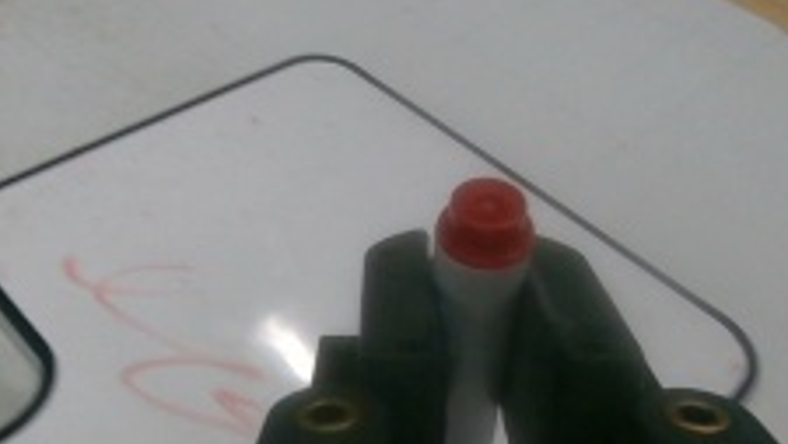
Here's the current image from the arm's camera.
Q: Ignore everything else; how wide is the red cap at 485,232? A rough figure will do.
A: 1 centimeter
